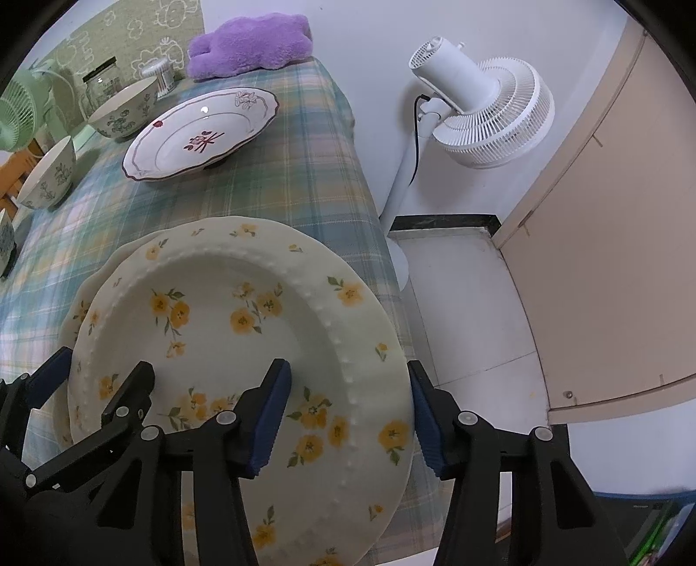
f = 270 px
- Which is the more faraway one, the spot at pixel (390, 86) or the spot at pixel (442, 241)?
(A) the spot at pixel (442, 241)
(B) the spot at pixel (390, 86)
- (A)
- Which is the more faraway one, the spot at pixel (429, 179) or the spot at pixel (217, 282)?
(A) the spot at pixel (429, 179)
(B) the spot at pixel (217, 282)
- (A)
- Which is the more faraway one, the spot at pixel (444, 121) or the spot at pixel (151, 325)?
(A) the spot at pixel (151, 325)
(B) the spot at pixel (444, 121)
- (B)
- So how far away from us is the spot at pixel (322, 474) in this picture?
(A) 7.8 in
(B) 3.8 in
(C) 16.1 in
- (B)
